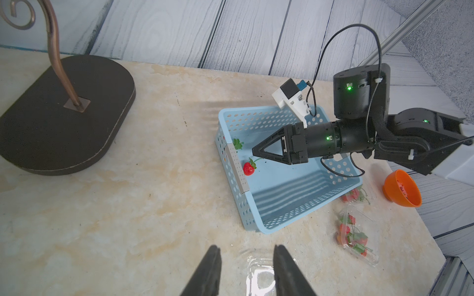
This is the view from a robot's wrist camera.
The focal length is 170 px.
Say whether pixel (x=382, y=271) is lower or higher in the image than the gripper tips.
lower

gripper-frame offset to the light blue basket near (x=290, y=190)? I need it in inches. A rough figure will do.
4 in right / 6 in down / 9 in forward

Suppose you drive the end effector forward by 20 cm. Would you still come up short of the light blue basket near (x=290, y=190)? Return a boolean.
true

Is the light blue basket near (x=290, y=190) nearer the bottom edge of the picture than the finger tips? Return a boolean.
false

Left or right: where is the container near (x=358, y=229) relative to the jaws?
right

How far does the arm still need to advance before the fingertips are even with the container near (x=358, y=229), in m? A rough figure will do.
around 0.22 m

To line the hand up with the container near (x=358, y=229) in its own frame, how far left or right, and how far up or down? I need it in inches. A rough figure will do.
11 in right / 10 in down

